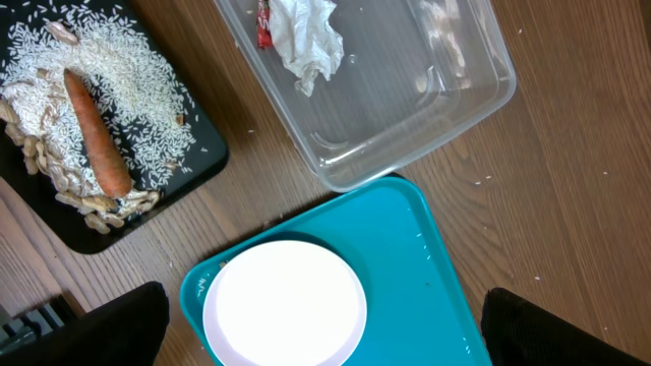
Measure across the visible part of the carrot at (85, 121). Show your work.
Actual size ≈ 12.3 cm
Opposite edges: (64, 78), (123, 196)
Apparent size = √((123 - 64)² + (196 - 78)²) = 132 px
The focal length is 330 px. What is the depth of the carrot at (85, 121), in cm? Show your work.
Distance from the camera = focal length · actual size / apparent size = 330 · 12.3 / 132 = 30.8 cm
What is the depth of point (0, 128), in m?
0.313
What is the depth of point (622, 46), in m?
0.391
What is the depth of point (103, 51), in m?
0.313
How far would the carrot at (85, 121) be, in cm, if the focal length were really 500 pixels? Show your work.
Distance from the camera = focal length · actual size / apparent size = 500 · 12.3 / 132 = 46.6 cm
